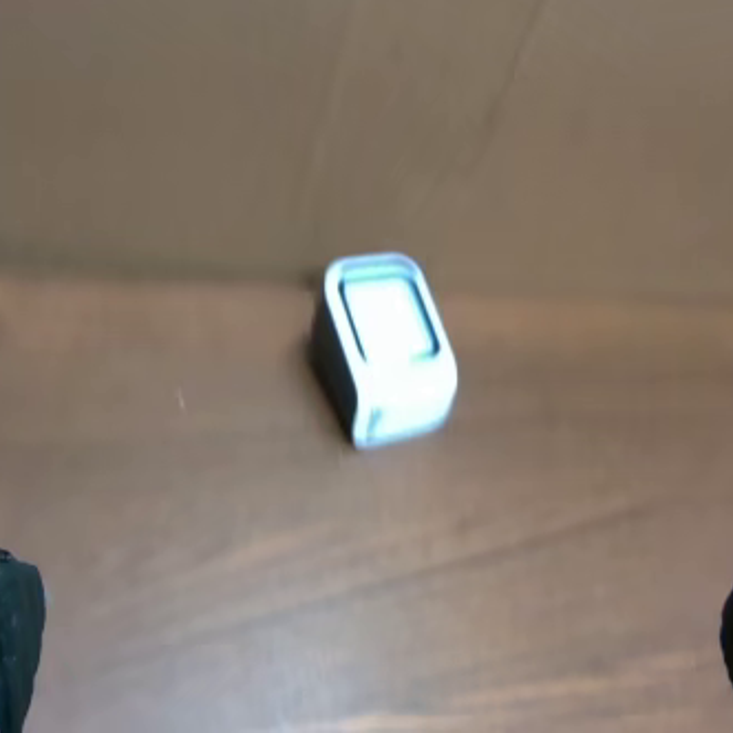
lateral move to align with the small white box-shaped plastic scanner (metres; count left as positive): -0.004
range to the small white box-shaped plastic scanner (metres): 0.542
